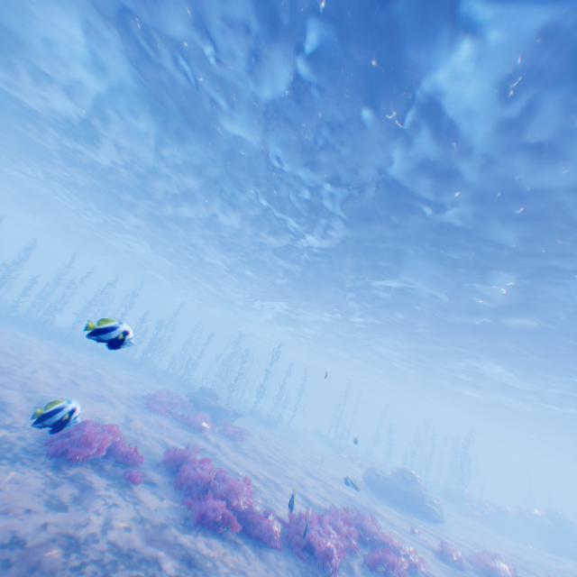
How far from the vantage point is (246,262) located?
26.9 m

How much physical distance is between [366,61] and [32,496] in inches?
510

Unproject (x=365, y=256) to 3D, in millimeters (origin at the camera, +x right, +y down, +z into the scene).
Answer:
(4789, -1988, 17922)

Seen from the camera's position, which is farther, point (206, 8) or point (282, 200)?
point (282, 200)

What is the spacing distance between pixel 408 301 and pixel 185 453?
57.4ft

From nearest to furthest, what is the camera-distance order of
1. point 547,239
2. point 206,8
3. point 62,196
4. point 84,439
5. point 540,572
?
point 84,439 → point 206,8 → point 547,239 → point 540,572 → point 62,196

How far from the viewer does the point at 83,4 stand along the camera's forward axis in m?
10.3

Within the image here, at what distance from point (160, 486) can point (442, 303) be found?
18.6 metres

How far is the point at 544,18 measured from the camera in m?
6.37

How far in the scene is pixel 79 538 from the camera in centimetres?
480

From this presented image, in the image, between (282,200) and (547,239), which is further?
(282,200)

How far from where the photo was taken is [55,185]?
92.4 ft

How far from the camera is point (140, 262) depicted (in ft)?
146

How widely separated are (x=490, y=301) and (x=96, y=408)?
20.8m

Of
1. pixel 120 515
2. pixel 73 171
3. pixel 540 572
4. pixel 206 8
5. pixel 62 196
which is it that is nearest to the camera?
pixel 120 515

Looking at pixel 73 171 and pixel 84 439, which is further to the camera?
pixel 73 171

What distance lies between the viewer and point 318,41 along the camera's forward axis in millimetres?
8461

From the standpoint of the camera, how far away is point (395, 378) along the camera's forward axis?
1887 inches

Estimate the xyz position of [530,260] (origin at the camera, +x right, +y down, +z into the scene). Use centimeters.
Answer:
(1082, -127, 1289)

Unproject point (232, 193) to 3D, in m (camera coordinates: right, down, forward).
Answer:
(-3.40, -5.73, 17.39)

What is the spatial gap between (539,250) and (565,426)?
36.6m

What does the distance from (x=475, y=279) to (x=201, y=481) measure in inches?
626

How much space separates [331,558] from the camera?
278 inches
